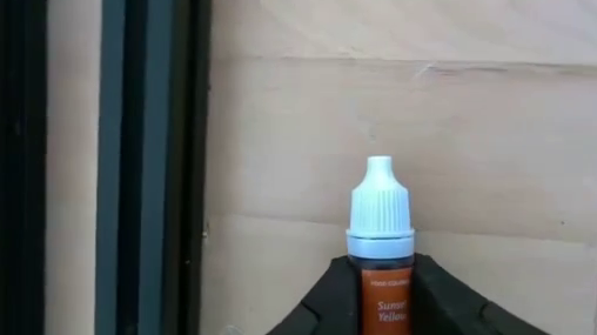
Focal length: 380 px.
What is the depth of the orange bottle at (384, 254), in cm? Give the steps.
True size ≈ 1.5 cm
Endpoints: (349, 254), (413, 254)
Apparent size = 413 - 349 = 64 px
Distance = focal length · true size / apparent size = 380 · 1.5 / 64 = 8.9 cm
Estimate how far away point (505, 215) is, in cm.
9.3
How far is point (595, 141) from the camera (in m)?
0.090
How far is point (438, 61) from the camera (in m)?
0.093
